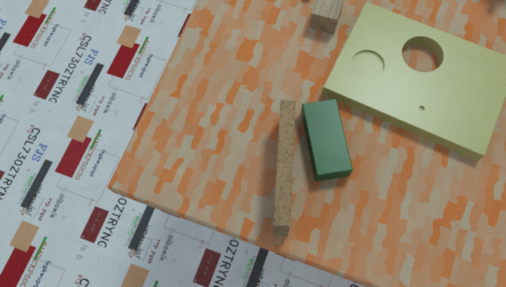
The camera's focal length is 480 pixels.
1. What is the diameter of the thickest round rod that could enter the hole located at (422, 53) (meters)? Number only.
0.050
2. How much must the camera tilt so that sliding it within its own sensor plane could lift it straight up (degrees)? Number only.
70
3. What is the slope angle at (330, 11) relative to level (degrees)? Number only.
0
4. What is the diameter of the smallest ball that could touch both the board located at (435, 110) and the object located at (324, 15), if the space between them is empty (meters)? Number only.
0.020
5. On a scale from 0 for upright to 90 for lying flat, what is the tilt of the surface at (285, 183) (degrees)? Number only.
90
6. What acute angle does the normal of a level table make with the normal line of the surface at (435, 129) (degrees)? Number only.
0
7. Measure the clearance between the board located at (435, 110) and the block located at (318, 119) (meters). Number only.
0.010
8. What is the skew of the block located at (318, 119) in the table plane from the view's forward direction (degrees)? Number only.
4
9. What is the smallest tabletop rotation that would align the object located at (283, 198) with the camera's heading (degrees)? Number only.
9
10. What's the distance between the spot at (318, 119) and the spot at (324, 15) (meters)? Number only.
0.137
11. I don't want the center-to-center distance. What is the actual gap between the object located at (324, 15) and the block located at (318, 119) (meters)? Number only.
0.102
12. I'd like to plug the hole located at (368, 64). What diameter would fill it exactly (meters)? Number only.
0.040
